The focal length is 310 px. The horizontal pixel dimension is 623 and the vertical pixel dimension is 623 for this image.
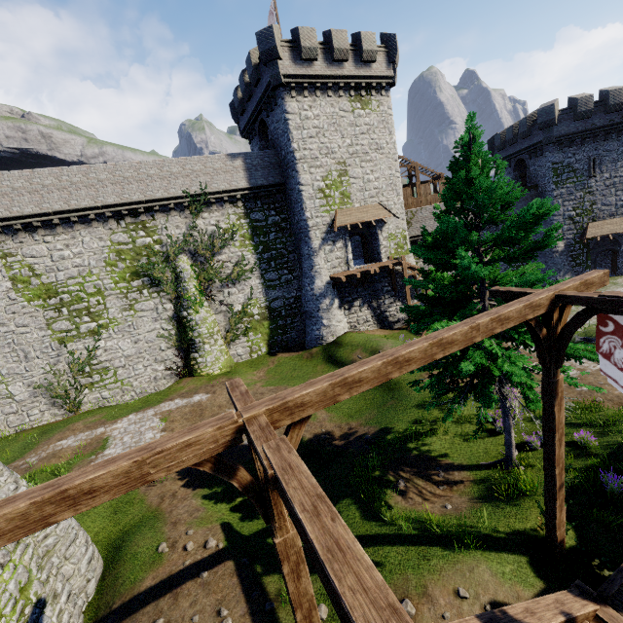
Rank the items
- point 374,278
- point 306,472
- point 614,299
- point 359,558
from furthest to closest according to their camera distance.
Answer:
point 374,278
point 614,299
point 306,472
point 359,558

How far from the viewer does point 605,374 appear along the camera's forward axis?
20.0ft

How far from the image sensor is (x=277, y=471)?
268cm

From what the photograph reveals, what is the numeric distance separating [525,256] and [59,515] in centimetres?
1078

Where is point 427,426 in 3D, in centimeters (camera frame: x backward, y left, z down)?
(-1348, -504, 499)

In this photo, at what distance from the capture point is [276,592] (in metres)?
8.27

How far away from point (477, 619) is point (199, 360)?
73.5 ft

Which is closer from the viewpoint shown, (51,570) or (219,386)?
(51,570)

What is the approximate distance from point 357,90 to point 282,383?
2335cm

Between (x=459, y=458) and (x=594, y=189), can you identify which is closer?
(x=459, y=458)

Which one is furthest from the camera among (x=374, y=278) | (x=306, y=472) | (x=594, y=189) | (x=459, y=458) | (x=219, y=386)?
(x=594, y=189)

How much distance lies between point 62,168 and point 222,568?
77.2 feet

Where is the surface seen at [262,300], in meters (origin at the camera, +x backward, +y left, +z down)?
(-26.61, 4.20, -0.96)

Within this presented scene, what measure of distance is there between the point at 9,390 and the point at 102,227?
1229cm

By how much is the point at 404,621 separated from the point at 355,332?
25000mm

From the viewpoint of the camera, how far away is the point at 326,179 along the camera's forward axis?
2439cm

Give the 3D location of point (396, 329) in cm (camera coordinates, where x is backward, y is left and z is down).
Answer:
(-2784, -761, 161)

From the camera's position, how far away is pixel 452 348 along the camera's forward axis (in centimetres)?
498

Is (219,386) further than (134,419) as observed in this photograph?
Yes

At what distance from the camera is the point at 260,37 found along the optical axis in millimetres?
20781

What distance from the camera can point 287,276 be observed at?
27.3 m

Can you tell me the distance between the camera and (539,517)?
7906 mm

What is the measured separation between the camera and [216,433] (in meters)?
3.60
